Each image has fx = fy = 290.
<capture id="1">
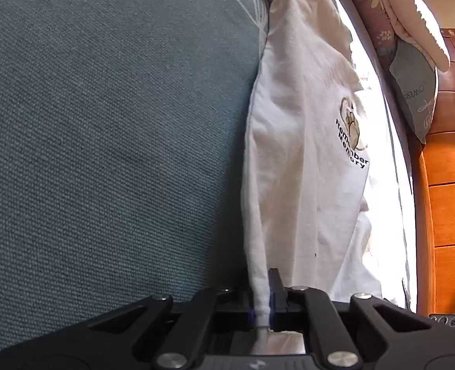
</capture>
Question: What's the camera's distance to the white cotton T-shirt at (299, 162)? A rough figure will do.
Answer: about 161 mm

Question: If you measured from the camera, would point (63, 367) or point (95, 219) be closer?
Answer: point (63, 367)

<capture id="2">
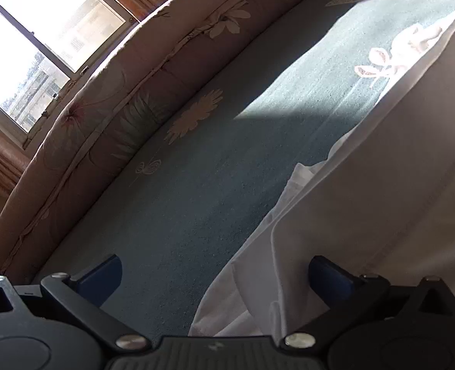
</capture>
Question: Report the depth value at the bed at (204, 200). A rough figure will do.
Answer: about 325 mm

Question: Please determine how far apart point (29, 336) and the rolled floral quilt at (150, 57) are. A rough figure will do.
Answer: about 697 mm

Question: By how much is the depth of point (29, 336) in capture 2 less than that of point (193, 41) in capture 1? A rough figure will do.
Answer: 86 mm

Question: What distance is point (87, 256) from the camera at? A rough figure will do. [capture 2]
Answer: about 476 mm

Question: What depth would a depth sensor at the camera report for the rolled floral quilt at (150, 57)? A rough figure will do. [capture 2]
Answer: about 636 mm

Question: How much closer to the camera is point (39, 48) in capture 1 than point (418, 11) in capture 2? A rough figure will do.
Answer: 179 mm

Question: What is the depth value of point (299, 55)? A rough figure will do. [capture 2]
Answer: about 405 mm

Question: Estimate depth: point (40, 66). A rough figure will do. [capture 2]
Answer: about 1960 mm

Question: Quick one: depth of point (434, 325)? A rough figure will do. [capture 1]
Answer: about 61 mm

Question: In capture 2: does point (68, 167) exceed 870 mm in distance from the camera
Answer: no

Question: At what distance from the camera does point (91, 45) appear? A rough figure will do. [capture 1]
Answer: about 95 mm

